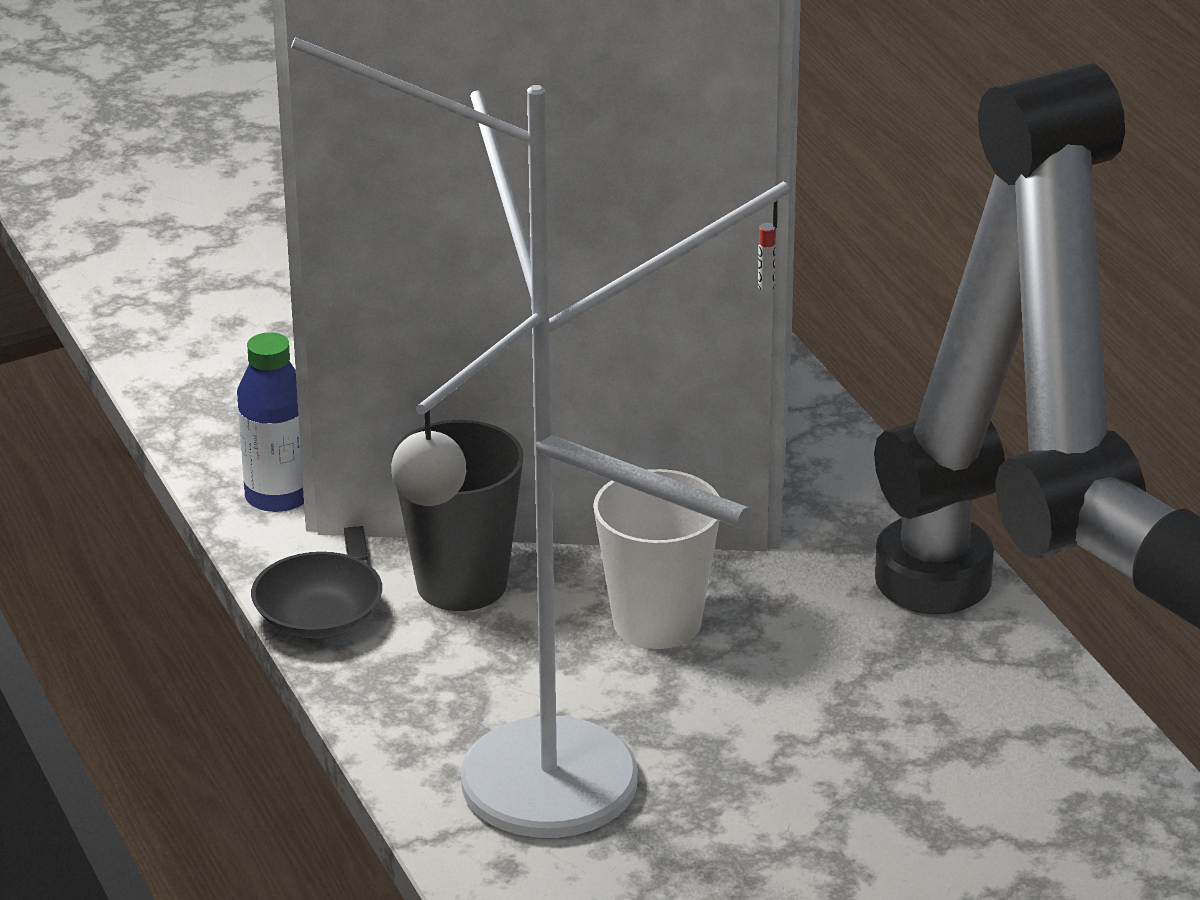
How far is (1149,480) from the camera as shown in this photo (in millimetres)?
4262

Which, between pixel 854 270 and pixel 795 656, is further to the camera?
pixel 854 270

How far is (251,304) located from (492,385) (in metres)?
0.405

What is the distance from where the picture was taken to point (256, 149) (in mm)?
3129

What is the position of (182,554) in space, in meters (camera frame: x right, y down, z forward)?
(-0.471, 0.118, 4.155)

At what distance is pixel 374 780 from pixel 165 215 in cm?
76.4

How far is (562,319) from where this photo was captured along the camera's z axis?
2228mm

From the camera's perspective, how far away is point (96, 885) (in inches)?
71.30

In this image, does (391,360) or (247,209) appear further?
(247,209)

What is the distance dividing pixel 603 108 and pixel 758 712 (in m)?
0.419

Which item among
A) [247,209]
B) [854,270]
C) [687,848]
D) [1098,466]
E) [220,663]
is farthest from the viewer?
[854,270]

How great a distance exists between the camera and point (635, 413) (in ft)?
8.473

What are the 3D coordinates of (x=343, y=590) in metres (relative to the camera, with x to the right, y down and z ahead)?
(-0.181, 0.099, 2.595)

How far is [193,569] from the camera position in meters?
4.131

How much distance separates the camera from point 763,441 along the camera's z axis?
2588 mm

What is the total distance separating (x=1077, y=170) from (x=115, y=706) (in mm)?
1902

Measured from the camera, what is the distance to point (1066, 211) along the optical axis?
2.255 metres
